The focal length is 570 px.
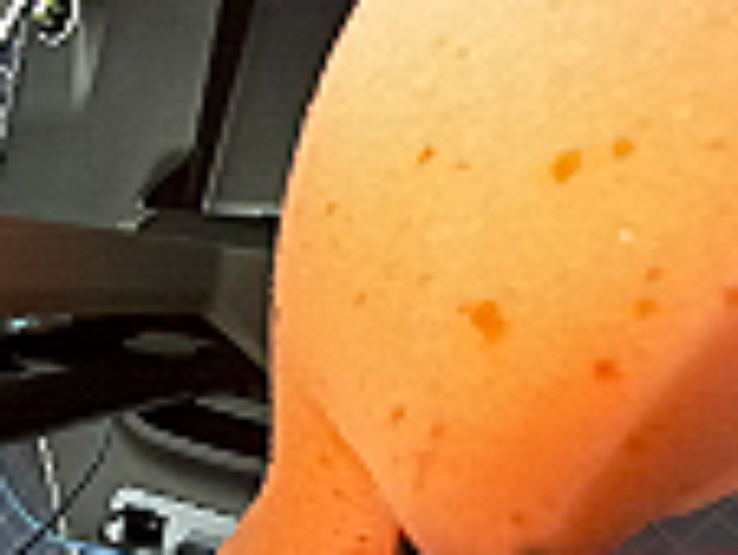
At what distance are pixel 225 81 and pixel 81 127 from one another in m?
0.144

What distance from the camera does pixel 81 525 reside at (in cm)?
46.1

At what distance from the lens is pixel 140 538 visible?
0.438 meters

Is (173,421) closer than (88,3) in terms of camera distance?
Yes

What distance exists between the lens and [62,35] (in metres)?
0.526

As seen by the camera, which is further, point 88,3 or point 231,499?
point 88,3

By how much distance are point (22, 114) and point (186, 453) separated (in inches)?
14.42

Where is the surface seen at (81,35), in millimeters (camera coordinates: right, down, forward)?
(-268, -225, 527)

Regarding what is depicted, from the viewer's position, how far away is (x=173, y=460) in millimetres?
440

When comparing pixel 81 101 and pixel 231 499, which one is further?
pixel 81 101

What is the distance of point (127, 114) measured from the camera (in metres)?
0.505

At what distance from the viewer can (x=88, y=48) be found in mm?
526

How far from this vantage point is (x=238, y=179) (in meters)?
0.494

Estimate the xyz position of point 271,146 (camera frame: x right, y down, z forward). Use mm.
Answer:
(-84, -112, 490)

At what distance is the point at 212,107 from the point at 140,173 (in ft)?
0.277

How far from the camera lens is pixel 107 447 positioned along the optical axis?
461 millimetres

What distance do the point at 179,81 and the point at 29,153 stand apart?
17.3cm
